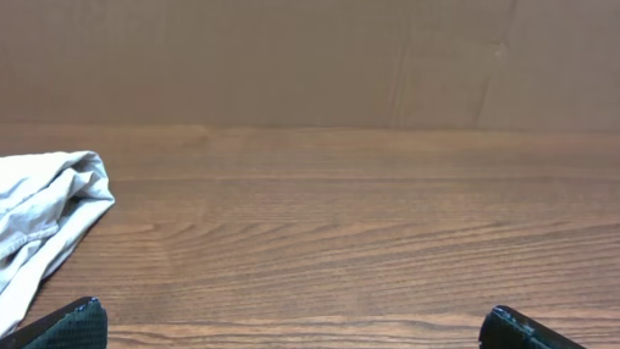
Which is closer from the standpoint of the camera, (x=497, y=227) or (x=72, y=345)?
(x=72, y=345)

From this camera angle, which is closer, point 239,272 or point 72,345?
point 72,345

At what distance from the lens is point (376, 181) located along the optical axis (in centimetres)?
48.6

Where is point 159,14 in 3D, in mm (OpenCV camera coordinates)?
(-195, -207, 505)

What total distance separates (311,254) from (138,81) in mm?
368

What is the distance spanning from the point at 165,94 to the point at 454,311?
46.4cm

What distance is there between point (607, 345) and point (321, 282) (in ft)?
0.714

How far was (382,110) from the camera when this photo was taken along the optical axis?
61.7 cm

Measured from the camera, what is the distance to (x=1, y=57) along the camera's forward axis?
1.688 feet

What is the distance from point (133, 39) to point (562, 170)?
0.602 metres

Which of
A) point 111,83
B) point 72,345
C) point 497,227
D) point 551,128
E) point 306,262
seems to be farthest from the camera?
point 551,128

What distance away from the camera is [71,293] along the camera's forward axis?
0.300 meters

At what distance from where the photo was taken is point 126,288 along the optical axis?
0.309 metres

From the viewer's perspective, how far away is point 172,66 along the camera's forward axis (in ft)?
1.780

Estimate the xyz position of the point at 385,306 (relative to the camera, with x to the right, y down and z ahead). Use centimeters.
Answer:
(5.9, 10.5, 31.4)

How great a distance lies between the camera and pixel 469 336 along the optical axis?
0.296m

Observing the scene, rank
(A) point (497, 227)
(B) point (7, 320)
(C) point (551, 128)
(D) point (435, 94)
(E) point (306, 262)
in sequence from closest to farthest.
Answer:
(B) point (7, 320)
(E) point (306, 262)
(A) point (497, 227)
(D) point (435, 94)
(C) point (551, 128)

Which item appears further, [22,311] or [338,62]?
[338,62]

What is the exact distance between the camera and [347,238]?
0.387m

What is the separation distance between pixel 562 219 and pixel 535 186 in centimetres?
7.1

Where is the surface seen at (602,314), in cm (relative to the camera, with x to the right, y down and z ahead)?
(23.7, 11.4, 32.5)

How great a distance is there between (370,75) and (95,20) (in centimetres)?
37.7

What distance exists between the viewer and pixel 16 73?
52.7 cm
